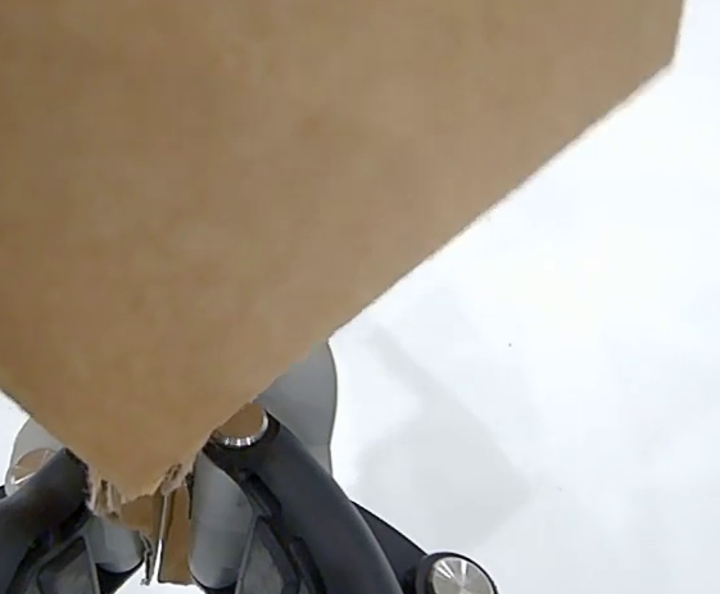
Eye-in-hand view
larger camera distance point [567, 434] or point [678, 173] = Point [678, 173].
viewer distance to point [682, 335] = 9.8 inches.
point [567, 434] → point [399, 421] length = 2.2 inches.
